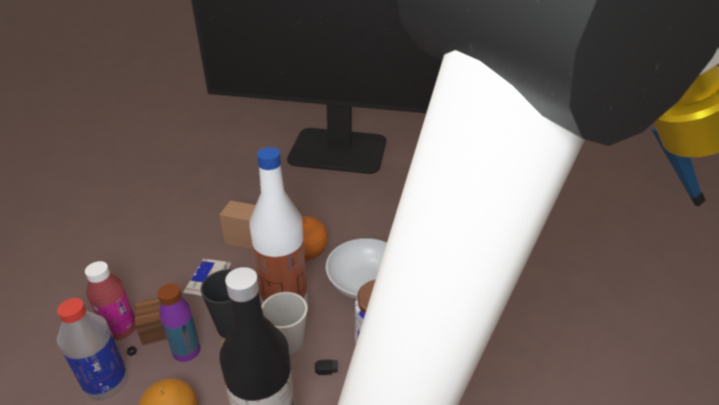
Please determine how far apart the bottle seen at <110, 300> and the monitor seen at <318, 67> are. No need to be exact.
~635mm.
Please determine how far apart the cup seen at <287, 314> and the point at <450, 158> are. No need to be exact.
~611mm.
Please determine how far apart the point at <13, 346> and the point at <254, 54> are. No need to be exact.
~710mm.
